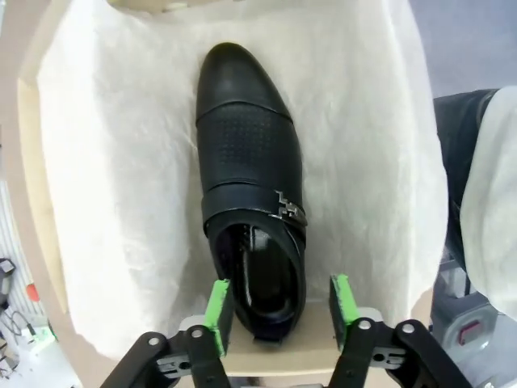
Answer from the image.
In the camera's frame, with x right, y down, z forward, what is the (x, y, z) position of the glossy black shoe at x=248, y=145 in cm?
-0.1, -4.2, 21.4
